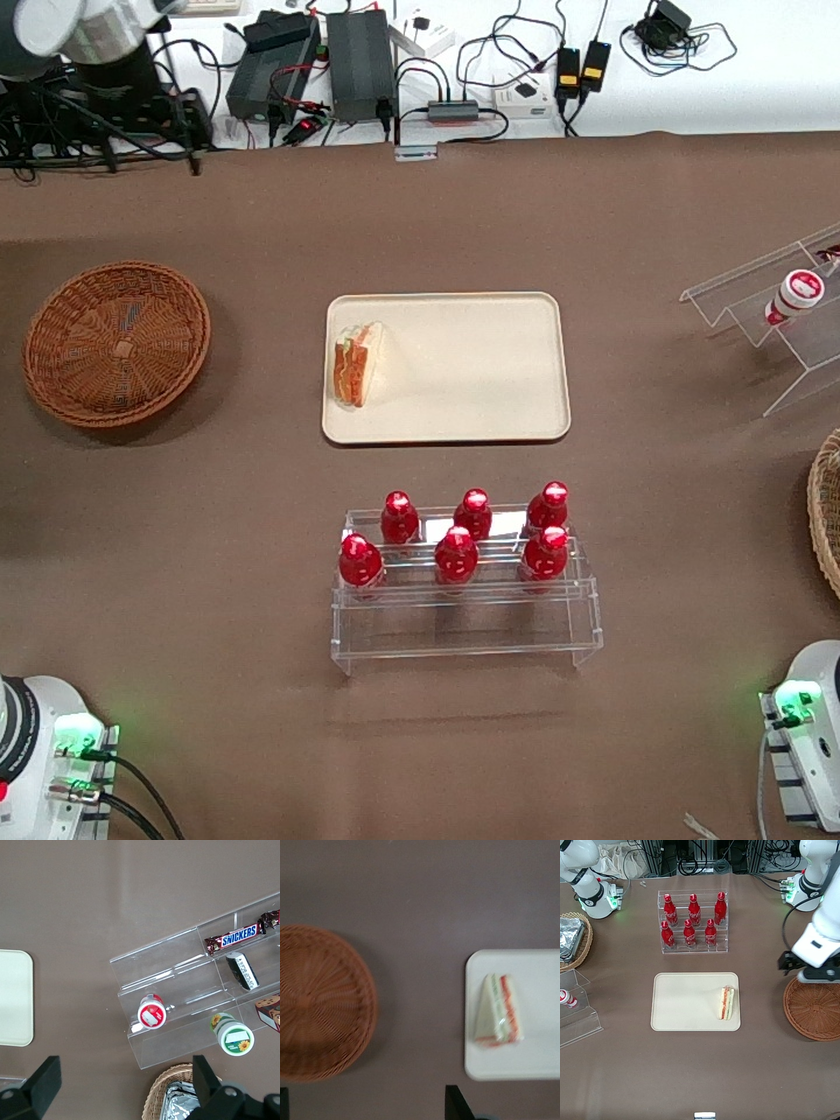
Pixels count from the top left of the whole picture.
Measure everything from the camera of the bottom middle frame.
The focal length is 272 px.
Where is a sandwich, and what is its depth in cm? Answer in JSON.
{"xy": [499, 1012], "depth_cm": 50.0}
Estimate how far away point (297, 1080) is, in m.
0.513
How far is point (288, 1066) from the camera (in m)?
0.528
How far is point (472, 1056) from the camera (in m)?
0.559
